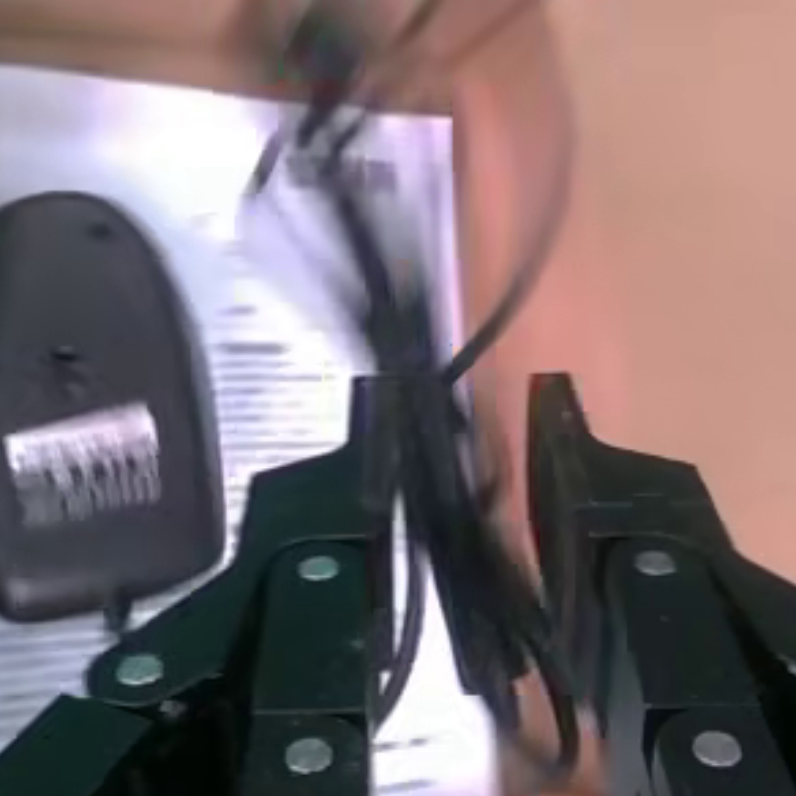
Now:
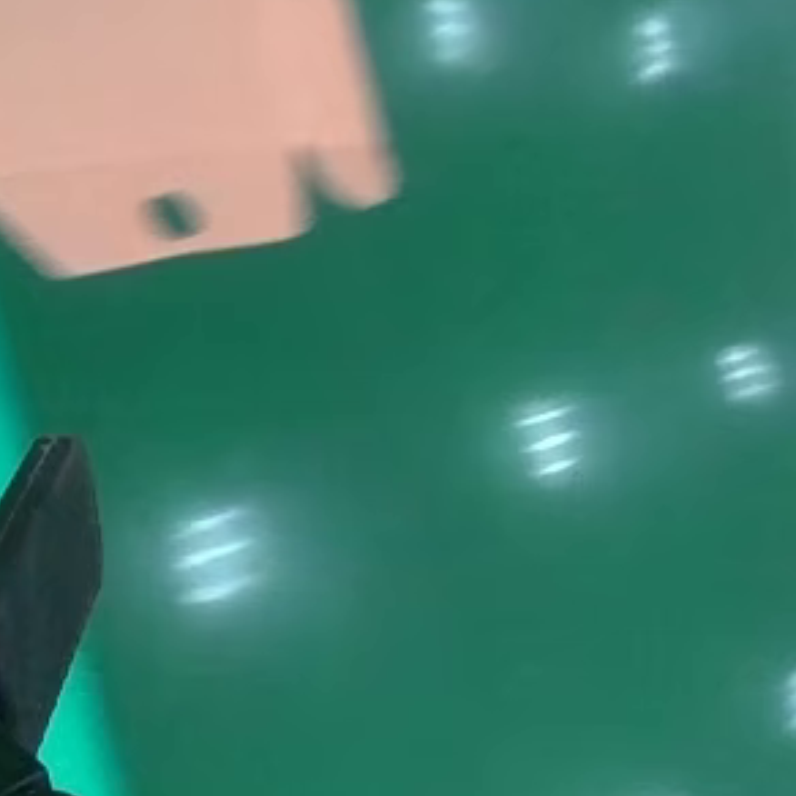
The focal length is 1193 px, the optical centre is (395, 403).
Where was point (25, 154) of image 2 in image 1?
hidden
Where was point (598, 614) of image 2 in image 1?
out of view
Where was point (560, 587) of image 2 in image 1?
out of view
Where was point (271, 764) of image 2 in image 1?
out of view
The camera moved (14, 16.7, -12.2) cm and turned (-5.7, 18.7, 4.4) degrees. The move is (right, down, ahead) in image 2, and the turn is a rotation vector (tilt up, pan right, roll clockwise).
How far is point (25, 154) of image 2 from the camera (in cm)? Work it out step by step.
Match in image 1: hidden, so can't triangulate
Depth by eye ≈ 48.0 cm
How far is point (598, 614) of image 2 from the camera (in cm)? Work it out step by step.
Match in image 1: out of view, so can't triangulate
Depth by eye ≈ 82.7 cm
